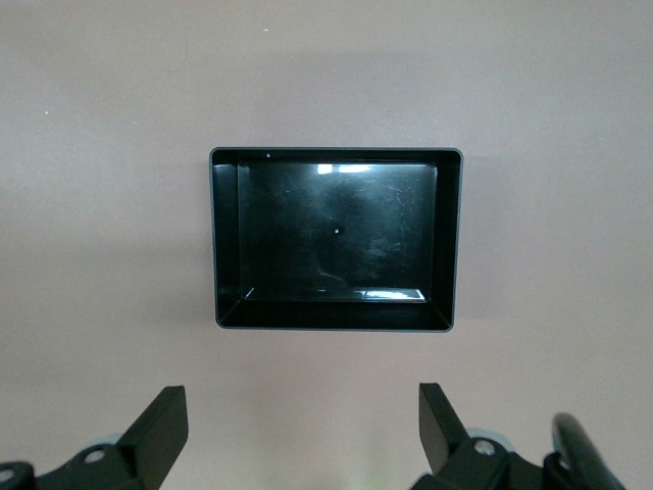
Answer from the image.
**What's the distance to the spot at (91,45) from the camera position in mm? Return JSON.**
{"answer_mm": 590}

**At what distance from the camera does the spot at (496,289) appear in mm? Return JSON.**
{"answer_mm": 625}

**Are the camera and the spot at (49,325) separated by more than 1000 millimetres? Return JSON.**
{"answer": false}

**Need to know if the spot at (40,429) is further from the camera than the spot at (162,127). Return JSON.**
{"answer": true}

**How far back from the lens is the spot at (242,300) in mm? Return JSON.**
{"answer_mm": 633}

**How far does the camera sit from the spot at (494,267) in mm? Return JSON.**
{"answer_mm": 620}

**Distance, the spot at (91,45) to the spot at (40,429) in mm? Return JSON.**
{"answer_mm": 658}

